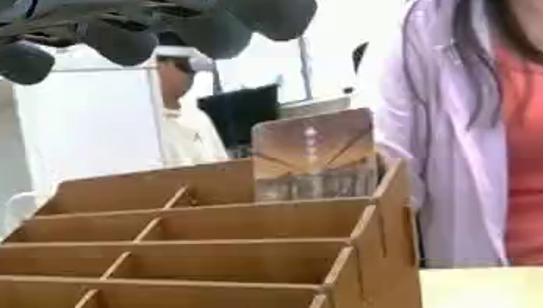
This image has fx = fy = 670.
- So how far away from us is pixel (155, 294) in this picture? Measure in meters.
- 0.246 meters or so.
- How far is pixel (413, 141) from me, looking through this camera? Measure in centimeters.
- It's roughly 84.8 centimeters from the lens.
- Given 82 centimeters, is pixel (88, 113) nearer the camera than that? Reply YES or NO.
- YES
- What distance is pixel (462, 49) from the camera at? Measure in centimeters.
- Close to 81.5 centimeters.
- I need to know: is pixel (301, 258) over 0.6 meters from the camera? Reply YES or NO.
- NO
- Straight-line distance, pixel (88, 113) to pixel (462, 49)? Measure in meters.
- approx 0.429 meters
